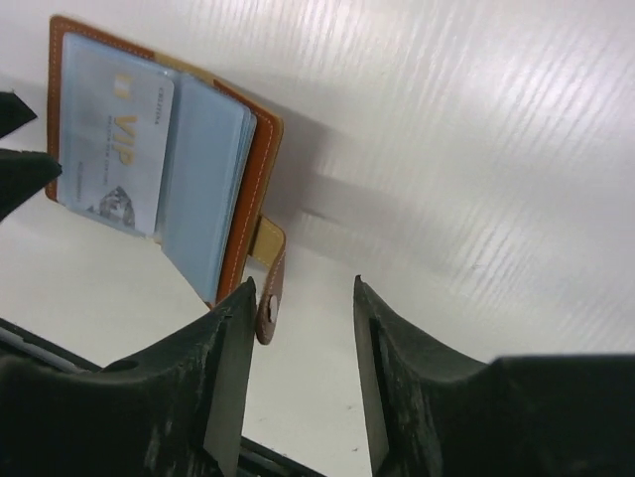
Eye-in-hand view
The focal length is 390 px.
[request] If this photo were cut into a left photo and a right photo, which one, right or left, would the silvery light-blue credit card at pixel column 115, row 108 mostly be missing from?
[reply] Right
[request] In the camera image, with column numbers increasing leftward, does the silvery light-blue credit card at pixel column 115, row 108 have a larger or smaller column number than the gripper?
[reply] Larger
